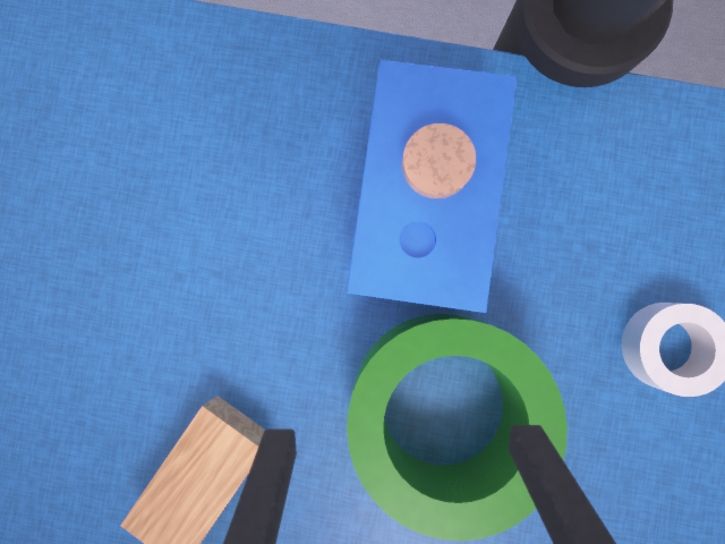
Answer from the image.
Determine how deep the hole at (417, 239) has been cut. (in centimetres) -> 0.3 centimeters.
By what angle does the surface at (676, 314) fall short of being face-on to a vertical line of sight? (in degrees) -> 0 deg.
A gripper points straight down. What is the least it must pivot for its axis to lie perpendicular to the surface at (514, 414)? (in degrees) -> 90 deg.
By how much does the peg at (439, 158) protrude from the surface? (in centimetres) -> 0.9 centimeters.
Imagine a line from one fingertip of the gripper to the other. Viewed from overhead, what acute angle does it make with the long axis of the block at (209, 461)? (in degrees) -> 54 deg.
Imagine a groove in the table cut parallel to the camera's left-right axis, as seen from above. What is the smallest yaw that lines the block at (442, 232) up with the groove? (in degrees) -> 82 deg.
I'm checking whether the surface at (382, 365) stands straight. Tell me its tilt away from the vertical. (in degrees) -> 90 deg.
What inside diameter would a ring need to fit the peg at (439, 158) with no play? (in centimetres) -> 3.5 centimeters.
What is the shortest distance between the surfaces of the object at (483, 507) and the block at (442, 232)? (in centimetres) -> 0.5 centimeters.
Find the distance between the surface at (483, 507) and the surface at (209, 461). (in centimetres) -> 15.6 centimeters.
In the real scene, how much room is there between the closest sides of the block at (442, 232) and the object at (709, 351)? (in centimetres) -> 10.1 centimeters.
